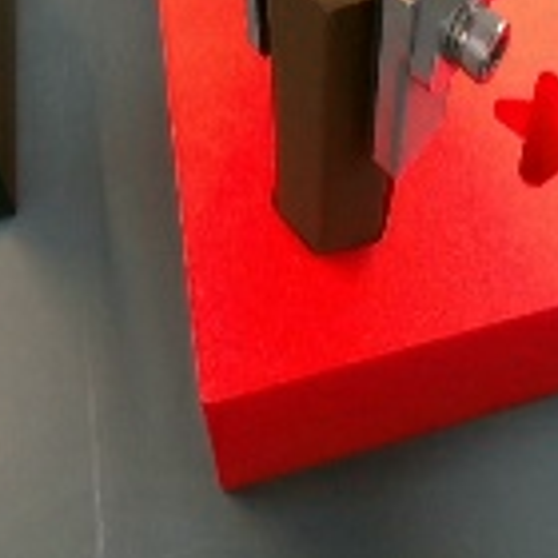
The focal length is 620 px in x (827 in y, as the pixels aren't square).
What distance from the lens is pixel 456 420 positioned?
0.195 meters

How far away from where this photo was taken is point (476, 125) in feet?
0.605

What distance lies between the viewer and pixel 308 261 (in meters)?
0.166

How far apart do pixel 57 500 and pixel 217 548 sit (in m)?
0.049

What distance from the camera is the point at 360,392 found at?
165 mm

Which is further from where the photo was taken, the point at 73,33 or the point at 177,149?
the point at 73,33

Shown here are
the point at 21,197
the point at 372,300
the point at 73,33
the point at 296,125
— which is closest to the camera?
the point at 296,125

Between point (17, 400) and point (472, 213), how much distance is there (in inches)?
5.83

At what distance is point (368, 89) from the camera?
5.05 inches

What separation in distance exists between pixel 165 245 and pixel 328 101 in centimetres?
11.5

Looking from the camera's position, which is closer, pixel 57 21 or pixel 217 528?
pixel 217 528

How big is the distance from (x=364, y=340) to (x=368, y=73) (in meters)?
0.053

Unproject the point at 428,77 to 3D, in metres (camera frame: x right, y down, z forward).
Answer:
(0.028, -0.028, 0.113)

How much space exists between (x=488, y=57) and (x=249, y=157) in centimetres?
8.8

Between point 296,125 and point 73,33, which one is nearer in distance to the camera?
point 296,125

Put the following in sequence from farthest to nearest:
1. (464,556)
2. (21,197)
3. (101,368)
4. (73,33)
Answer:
(73,33) > (21,197) > (101,368) > (464,556)

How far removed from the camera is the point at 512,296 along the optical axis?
0.160 metres

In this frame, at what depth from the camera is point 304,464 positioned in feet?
0.617

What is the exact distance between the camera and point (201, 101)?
0.622 feet

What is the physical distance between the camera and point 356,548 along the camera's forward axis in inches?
7.26

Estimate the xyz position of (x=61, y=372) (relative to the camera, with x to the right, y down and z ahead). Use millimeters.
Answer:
(-71, 23, 209)

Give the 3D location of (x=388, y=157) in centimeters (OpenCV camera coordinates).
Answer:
(2.4, -2.0, 13.1)

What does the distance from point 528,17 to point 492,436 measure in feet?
0.347
